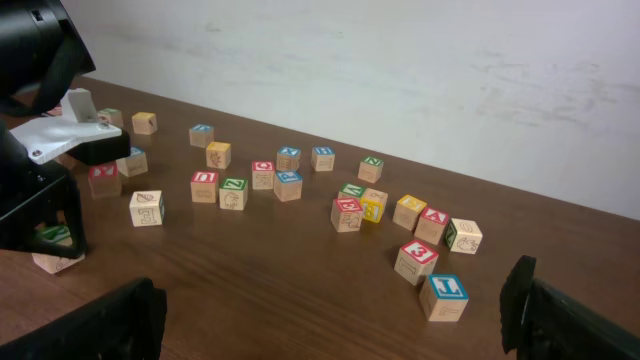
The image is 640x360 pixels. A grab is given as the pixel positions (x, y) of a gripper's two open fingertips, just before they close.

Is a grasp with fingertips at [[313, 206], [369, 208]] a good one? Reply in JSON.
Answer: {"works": false, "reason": "misses"}

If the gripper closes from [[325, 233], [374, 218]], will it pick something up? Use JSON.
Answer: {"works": false, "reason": "blocked"}

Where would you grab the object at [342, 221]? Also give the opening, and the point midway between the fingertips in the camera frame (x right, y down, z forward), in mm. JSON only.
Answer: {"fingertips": [[322, 218], [368, 222]], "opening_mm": 59, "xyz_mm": [36, 53, 412]}

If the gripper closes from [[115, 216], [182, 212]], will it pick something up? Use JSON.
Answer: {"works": true}

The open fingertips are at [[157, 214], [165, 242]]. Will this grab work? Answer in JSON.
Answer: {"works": false, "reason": "finger_hits_object"}

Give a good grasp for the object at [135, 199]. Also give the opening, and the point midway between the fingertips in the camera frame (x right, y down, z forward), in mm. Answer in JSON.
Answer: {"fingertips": [[124, 216], [173, 213]], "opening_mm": 53, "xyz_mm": [-196, 42, 378]}

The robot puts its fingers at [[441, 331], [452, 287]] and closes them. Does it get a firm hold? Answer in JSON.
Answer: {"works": true}

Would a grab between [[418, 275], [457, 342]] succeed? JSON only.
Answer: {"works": false, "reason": "blocked"}

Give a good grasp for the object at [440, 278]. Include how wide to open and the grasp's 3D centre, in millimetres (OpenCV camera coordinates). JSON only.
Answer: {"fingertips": [[404, 308], [477, 307]], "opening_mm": 75, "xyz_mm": [118, 122, 306]}

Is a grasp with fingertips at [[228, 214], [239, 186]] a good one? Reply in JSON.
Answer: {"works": true}

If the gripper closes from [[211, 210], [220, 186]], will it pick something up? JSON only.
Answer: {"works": false, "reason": "blocked"}

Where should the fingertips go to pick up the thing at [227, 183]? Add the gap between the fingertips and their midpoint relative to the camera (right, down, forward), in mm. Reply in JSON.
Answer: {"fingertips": [[240, 210], [251, 192]], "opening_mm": 43, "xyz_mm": [-93, 29, 426]}

